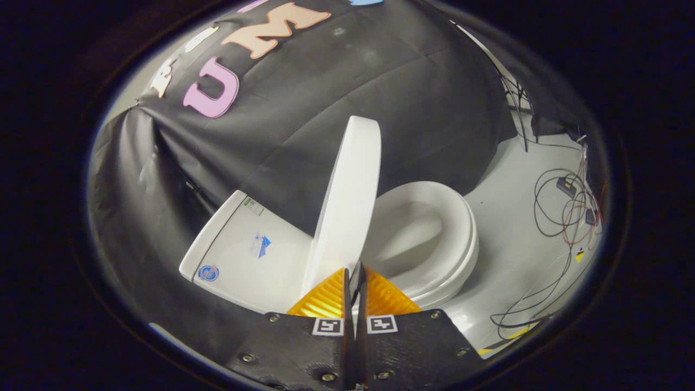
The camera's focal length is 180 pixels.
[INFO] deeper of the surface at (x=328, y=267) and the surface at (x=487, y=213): surface at (x=487, y=213)
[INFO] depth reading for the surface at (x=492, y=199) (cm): 55.5
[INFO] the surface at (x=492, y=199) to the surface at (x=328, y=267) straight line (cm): 72.6
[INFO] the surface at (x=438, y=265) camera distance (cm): 25.2
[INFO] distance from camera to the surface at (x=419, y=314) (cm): 6.6
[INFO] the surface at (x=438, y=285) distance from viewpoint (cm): 23.3
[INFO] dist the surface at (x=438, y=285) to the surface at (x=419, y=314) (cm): 21.7
